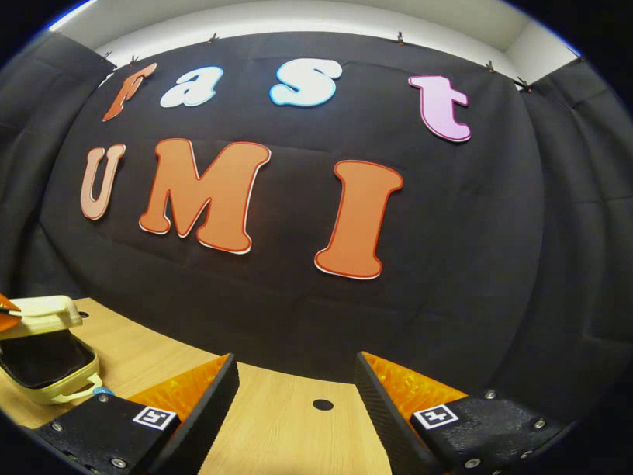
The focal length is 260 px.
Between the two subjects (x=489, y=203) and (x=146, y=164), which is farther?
(x=146, y=164)

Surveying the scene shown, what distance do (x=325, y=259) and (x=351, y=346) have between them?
26.5cm

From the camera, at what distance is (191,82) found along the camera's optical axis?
57.5cm

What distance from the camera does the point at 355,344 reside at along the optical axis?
22.35 inches

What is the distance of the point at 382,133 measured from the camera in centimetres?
53.7

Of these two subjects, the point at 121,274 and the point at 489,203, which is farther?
the point at 121,274

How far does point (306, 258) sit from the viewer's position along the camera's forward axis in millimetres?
558

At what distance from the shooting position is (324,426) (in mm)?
393

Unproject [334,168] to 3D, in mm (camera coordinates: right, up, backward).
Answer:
(43, 177, -545)

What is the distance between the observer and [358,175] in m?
0.54

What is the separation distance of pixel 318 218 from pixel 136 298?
0.62 metres

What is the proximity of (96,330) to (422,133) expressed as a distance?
112.0 centimetres

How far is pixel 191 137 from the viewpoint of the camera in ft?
1.86

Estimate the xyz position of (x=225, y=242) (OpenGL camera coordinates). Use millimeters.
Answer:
(-216, -13, -562)

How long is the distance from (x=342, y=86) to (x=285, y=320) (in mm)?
697

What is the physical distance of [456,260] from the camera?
0.53 m

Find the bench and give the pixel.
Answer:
(276, 442)
